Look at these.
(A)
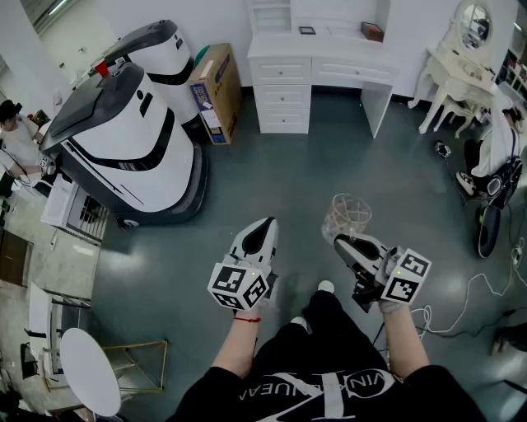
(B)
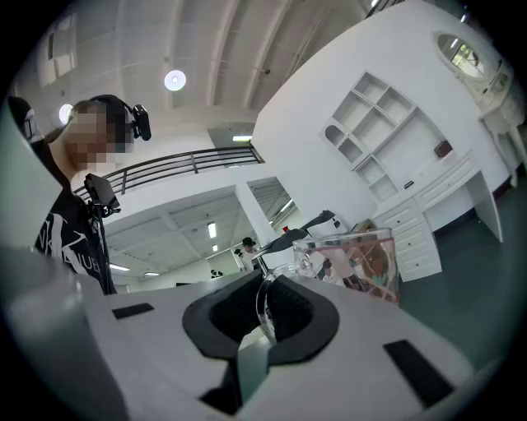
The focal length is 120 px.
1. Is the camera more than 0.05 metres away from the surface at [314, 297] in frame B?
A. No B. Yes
B. Yes
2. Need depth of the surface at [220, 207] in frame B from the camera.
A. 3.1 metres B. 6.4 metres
A. 3.1 metres
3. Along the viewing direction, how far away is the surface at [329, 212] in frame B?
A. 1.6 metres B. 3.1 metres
A. 1.6 metres
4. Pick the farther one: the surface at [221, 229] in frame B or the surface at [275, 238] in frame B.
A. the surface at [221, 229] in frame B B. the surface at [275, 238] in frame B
A. the surface at [221, 229] in frame B
